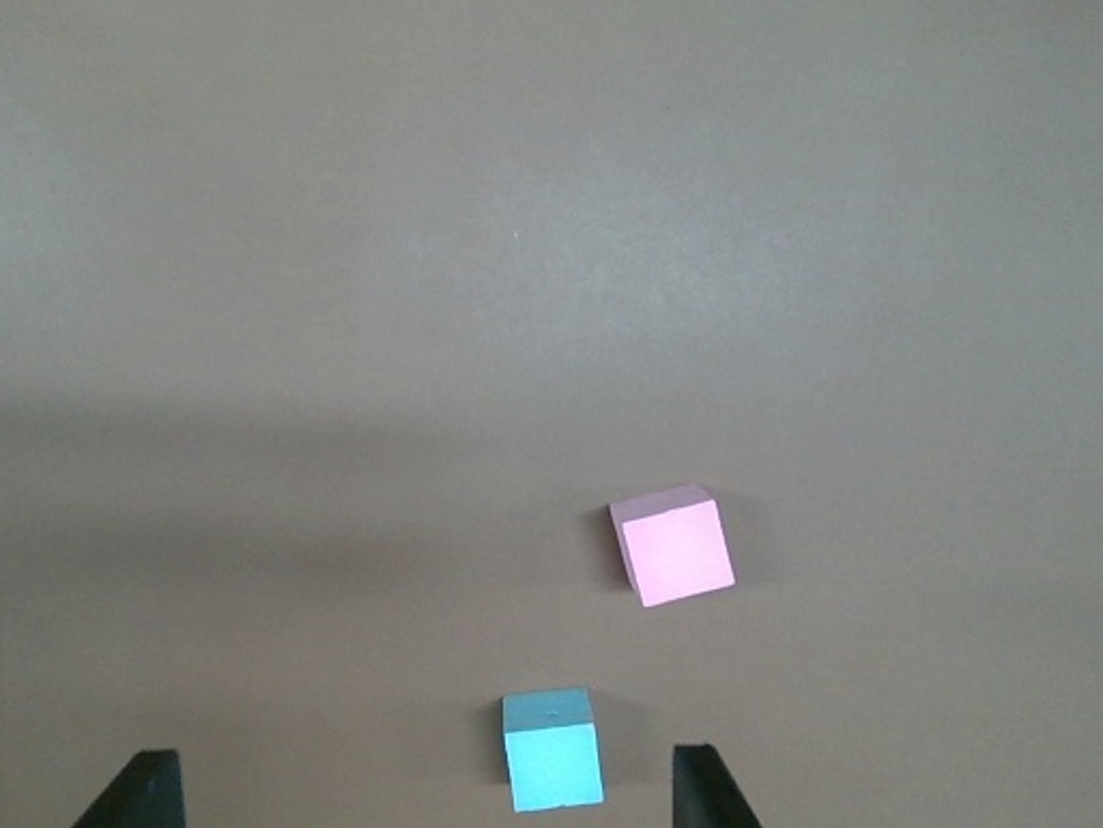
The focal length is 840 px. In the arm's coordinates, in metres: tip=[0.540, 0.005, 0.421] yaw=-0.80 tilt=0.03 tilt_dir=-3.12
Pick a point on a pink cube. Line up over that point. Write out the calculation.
Pink cube: pixel (674, 543)
Where the gripper would land: (477, 454)
Error right in the image ≈ 0.127 m
Error up in the image ≈ -0.052 m
Image right, in the arm's axes = (cos(yaw), sin(yaw)) = (cos(-0.80), sin(-0.80)) = (0.697, -0.717)
Image up, in the arm's axes = (-sin(yaw), cos(yaw)) = (0.717, 0.697)
Move = error right · image right + error up · image up = 0.127 · (0.697, -0.717) + (-0.052) · (0.717, 0.697) = (0.051, -0.127) m
Goal = tip + move = (0.540, 0.005) + (0.051, -0.127) = (0.591, -0.122) m
Distance to move = √(0.051² + (-0.127)²) = 0.137 m
Already lined up (within 0.02 m)? 0.137 ≥ 0.02, so no
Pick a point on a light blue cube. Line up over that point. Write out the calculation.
Light blue cube: pixel (549, 725)
Where the gripper would land: (477, 454)
Error right in the image ≈ 0.046 m
Error up in the image ≈ -0.182 m
Image right, in the arm's axes = (cos(yaw), sin(yaw)) = (cos(-0.80), sin(-0.80)) = (0.697, -0.717)
Image up, in the arm's axes = (-sin(yaw), cos(yaw)) = (0.717, 0.697)
Move = error right · image right + error up · image up = 0.046 · (0.697, -0.717) + (-0.182) · (0.717, 0.697) = (-0.098, -0.160) m
Goal = tip + move = (0.540, 0.005) + (-0.098, -0.160) = (0.442, -0.155) m
Distance to move = √((-0.098)² + (-0.160)²) = 0.188 m
Already lined up (within 0.02 m)? 0.188 ≥ 0.02, so no
